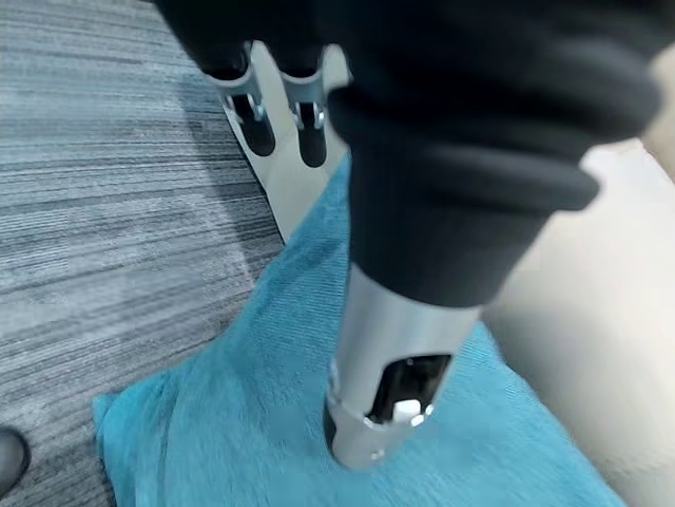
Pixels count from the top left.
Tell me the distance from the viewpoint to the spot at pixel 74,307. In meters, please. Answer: About 0.539 m
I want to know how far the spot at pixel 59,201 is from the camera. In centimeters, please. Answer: About 58.5 cm
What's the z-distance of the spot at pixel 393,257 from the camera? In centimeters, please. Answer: About 6.0 cm
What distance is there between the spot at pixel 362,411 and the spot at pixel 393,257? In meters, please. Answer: About 0.043 m
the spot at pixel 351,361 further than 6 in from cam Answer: Nope
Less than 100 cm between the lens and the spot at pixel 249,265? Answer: Yep
